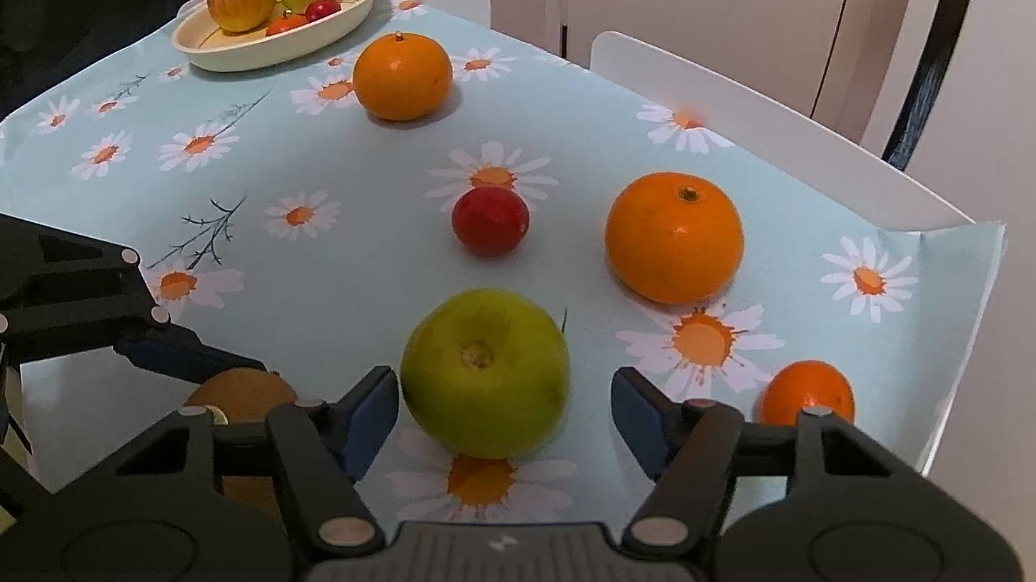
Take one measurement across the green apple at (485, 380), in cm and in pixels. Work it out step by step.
Physical size ≈ 5.1 cm
Edge pixels: (485, 288), (485, 460)
Apparent size = 460 - 288 = 172 px
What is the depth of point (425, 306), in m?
0.219
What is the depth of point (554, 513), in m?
0.157
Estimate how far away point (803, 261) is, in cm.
22.7
